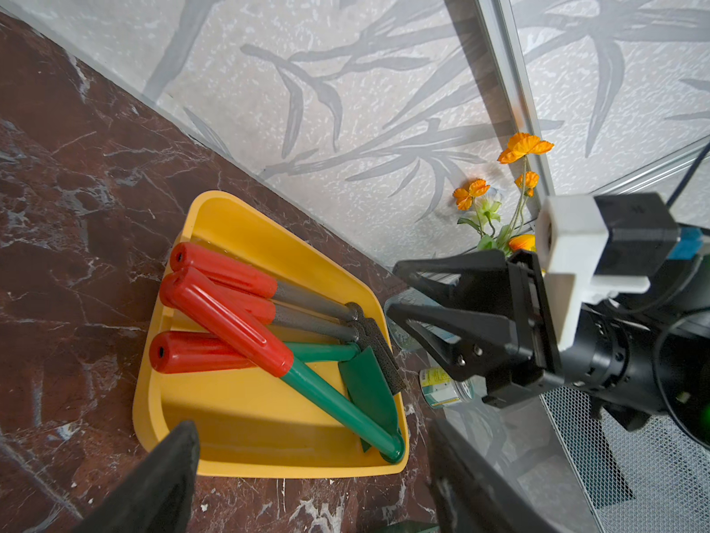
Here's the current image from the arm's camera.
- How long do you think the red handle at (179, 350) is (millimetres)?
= 58
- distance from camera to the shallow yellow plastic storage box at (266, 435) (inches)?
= 12.7
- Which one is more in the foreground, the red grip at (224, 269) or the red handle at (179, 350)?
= red handle
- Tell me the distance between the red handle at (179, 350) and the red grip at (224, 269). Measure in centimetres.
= 7.9
